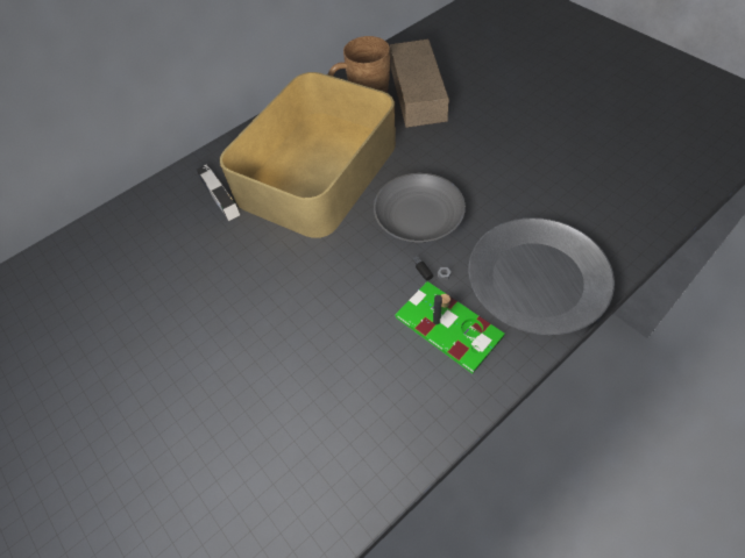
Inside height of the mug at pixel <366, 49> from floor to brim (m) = 0.08
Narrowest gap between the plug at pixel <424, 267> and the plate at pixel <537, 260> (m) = 0.05
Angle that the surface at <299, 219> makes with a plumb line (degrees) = 0
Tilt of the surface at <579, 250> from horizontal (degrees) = 24
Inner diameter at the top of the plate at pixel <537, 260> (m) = 0.18
